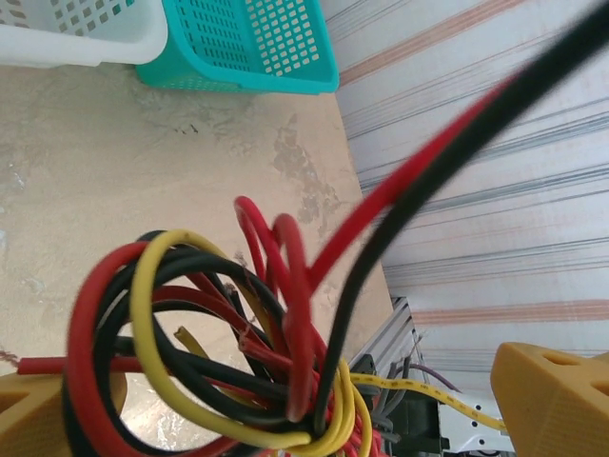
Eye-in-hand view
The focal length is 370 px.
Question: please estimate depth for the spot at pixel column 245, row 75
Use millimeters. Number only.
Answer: 335

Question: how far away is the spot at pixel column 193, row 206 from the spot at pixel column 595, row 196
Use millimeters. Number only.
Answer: 611

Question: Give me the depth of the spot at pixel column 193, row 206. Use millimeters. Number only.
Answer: 394

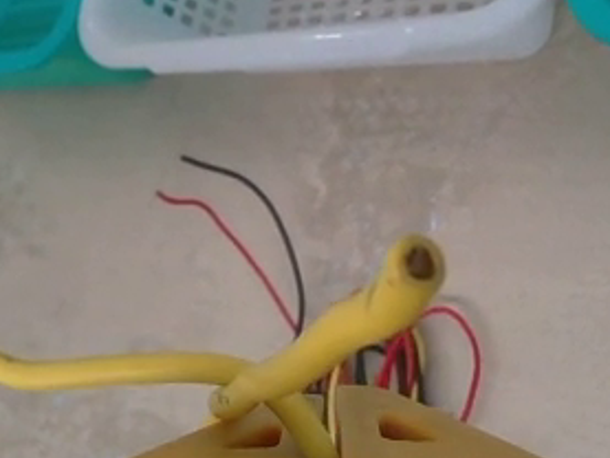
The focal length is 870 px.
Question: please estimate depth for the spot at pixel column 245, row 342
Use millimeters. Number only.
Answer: 482

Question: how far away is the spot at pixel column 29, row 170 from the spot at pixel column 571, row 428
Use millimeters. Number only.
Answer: 410

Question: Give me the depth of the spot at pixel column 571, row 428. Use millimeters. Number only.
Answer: 379

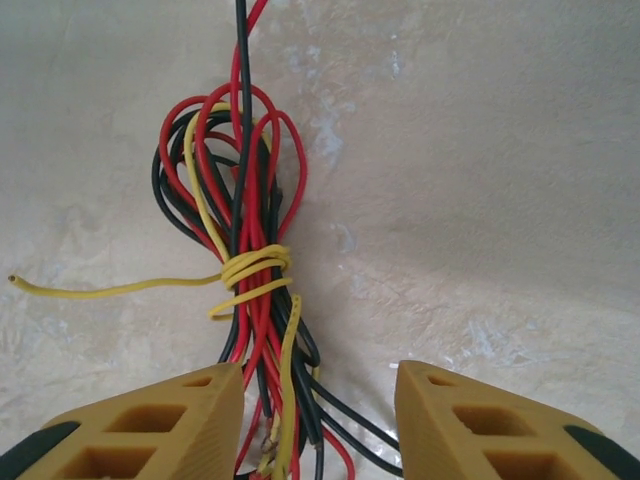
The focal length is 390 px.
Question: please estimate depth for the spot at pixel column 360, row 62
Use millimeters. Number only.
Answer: 173

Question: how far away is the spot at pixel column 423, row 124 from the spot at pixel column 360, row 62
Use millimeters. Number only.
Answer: 40

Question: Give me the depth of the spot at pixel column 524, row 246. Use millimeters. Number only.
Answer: 155

